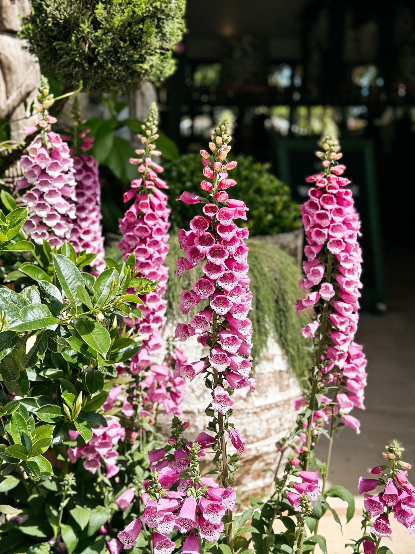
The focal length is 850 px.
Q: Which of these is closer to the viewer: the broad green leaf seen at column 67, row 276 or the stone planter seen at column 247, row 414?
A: The broad green leaf is closer to the camera.
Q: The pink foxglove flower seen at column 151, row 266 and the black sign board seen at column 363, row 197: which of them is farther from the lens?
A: My answer is the black sign board.
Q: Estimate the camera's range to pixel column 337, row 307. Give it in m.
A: Roughly 1.710 meters.
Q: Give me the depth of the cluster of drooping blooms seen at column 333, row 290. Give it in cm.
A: Its depth is about 170.7 centimeters.
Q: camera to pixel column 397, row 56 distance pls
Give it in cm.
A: 465.9 centimeters, roughly.
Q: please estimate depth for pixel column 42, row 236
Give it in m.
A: I'd say 1.821 meters.
